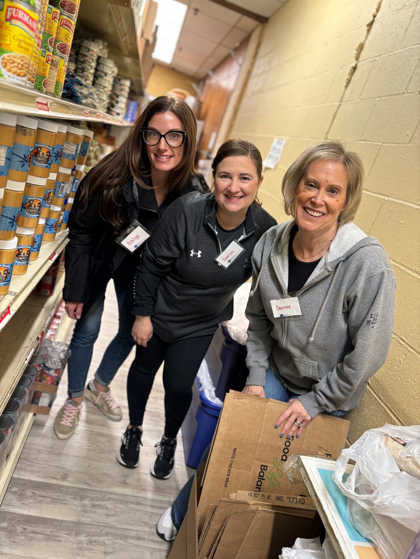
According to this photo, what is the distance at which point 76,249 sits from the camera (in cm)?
181

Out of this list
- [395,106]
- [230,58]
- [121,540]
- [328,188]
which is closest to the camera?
[328,188]

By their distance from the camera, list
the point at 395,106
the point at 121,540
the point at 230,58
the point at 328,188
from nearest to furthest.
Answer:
the point at 328,188
the point at 121,540
the point at 395,106
the point at 230,58

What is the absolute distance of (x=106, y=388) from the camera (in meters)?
2.41

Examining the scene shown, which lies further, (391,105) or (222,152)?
(391,105)

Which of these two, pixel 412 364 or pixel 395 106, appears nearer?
pixel 412 364

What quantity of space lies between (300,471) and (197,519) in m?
0.39

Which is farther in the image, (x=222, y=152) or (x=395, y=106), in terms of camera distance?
(x=395, y=106)

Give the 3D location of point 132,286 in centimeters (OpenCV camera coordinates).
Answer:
(-39, 3, 199)

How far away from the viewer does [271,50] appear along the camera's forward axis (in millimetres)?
5148

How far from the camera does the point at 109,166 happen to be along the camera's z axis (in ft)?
5.67

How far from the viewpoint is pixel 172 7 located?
6.42 metres

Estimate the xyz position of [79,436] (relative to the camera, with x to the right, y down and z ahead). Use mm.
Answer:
(-713, 859, 2176)

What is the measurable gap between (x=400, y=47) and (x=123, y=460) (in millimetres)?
2654

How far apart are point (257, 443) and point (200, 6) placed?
6427 millimetres

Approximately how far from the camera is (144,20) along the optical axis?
10.4ft

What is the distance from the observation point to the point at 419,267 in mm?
1525

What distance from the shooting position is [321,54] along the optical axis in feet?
11.3

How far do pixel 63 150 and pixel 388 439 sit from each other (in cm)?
159

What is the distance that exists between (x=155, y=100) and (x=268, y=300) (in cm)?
98

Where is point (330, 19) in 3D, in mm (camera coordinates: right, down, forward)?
(1032, -2224, 3406)

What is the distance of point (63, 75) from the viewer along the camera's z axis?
1456mm

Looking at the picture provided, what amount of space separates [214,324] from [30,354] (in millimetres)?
800
